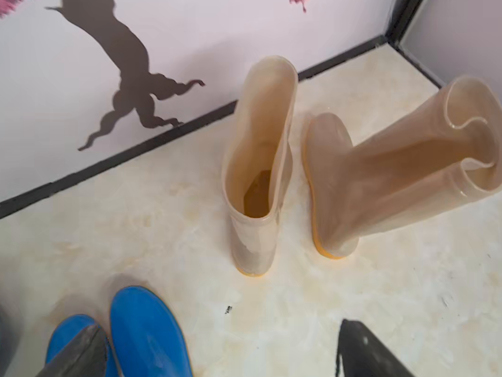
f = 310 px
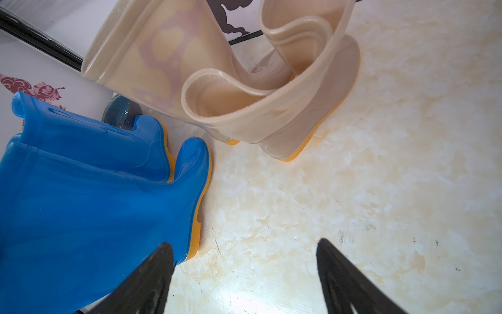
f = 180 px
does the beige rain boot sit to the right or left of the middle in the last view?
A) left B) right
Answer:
A
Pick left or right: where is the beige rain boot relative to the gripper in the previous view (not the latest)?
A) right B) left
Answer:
A
